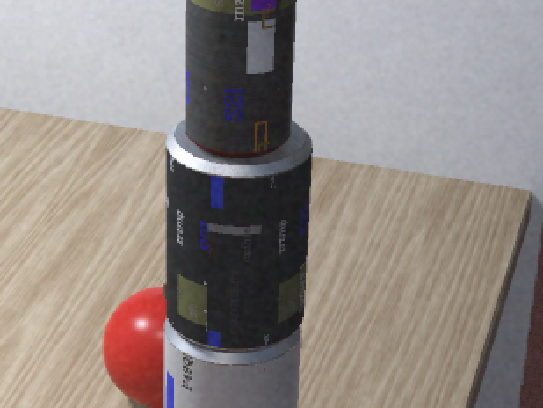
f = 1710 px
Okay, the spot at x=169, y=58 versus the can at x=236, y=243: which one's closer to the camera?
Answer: can at x=236, y=243
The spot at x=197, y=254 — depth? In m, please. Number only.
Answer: 0.862
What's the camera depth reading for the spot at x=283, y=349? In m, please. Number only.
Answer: 0.899
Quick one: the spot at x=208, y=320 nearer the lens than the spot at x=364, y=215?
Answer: Yes
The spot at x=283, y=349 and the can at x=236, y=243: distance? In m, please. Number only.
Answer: 0.077
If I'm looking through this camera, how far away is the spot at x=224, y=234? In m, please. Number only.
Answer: 0.851
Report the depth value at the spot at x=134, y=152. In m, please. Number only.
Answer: 1.324
